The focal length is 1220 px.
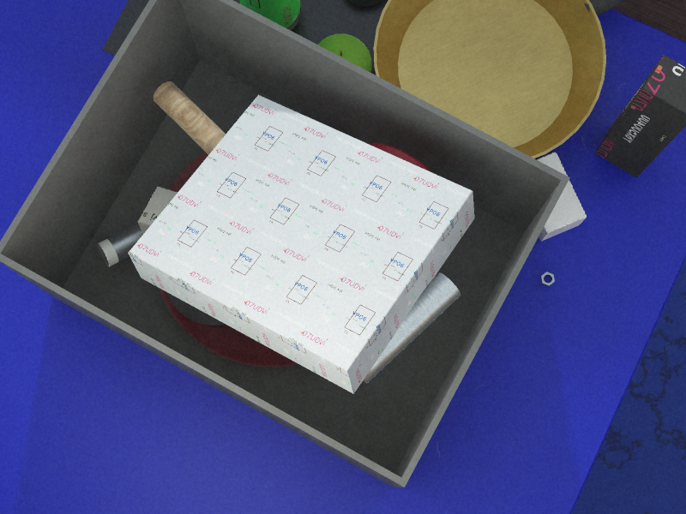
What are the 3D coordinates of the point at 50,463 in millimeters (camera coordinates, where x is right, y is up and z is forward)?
(-294, -207, 1220)

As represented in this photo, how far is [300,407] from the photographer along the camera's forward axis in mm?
1226

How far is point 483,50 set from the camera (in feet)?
4.252

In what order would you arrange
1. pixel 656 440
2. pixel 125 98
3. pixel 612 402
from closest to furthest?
pixel 125 98 < pixel 612 402 < pixel 656 440

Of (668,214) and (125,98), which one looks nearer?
(125,98)

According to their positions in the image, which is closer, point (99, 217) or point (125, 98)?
point (125, 98)

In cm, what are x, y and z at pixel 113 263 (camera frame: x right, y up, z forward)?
(-22.9, -0.6, 121.1)

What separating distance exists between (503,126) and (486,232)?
116mm

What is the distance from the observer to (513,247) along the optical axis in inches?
49.49

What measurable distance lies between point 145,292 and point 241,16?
0.319 meters

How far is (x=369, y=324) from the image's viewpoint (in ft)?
3.192

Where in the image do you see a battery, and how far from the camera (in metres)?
(119, 245), 1.207 metres

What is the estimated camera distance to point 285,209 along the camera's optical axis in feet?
3.421

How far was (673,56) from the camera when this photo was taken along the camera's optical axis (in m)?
1.300

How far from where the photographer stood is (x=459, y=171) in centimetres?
118.1

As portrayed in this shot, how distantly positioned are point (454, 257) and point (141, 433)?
365 millimetres

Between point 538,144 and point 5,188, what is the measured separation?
557 mm

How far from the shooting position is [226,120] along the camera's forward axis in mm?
1283
